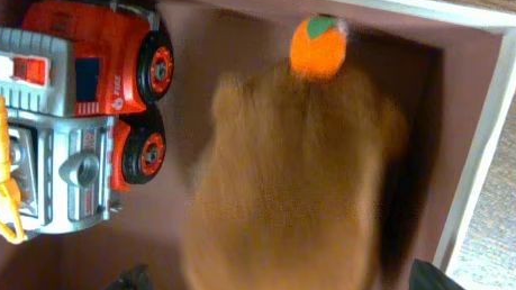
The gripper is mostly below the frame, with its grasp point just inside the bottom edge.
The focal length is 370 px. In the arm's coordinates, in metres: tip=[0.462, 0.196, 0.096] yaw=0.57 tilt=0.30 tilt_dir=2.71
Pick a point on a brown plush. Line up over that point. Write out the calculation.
Brown plush: pixel (280, 241)
Where the gripper would land: (288, 229)
Gap right in the image ≈ -0.003 m
Gap up in the image ≈ -0.004 m
Image right, in the arm's axes = (cos(yaw), sin(yaw)) = (cos(0.57), sin(0.57)) = (0.842, 0.540)
Image up, in the arm's axes = (-sin(yaw), cos(yaw)) = (-0.540, 0.842)
Move = gap right × image right + gap up × image up = -0.003 × (0.842, 0.540) + (-0.004) × (-0.540, 0.842) = (0.000, -0.005) m
Goal = tip + move = (0.462, 0.196) + (0.000, -0.005) = (0.462, 0.191) m
Length of the move = √(0.000² + (-0.005)²) = 0.005 m
Lined up before moving (within 0.02 m)? 0.005 < 0.02, so yes
